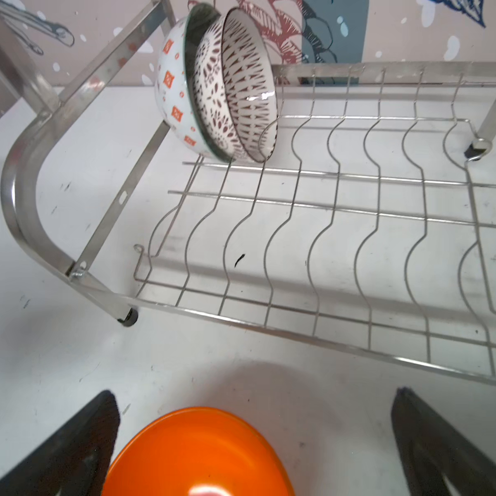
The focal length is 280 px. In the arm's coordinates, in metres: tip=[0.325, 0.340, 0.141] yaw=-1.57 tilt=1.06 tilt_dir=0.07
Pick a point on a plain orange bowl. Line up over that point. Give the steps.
Plain orange bowl: pixel (197, 453)
Spot straight below the gripper: (275, 424)
Error right in the picture ~ -0.047 m
Error up in the picture ~ -0.016 m
Picture right, in the arm's axes = (cos(yaw), sin(yaw)) = (cos(-1.57), sin(-1.57)) = (0.001, -1.000)
Picture up, in the arm's axes = (-sin(yaw), cos(yaw)) = (1.000, 0.001)
Move = error right * picture right + error up * picture up = -0.047 * (0.001, -1.000) + (-0.016) * (1.000, 0.001) = (-0.016, 0.047) m
Target = tip + move = (0.325, 0.340) + (-0.016, 0.047) = (0.309, 0.387) m
Length of the move = sqrt((-0.016)**2 + 0.047**2) = 0.050 m
Lined up before moving (within 0.02 m)? 0.050 >= 0.02, so no
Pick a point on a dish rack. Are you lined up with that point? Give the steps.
Dish rack: pixel (288, 246)
Spot straight below the gripper: (275, 424)
Error right in the picture ~ 0.019 m
Error up in the picture ~ 0.136 m
Picture right, in the arm's axes = (cos(yaw), sin(yaw)) = (cos(-1.57), sin(-1.57)) = (0.001, -1.000)
Picture up, in the arm's axes = (-sin(yaw), cos(yaw)) = (1.000, 0.001)
Move = error right * picture right + error up * picture up = 0.019 * (0.001, -1.000) + 0.136 * (1.000, 0.001) = (0.136, -0.019) m
Target = tip + move = (0.325, 0.340) + (0.136, -0.019) = (0.461, 0.321) m
Length of the move = sqrt(0.136**2 + (-0.019)**2) = 0.137 m
Lined up (within 0.02 m)? 0.137 >= 0.02, so no
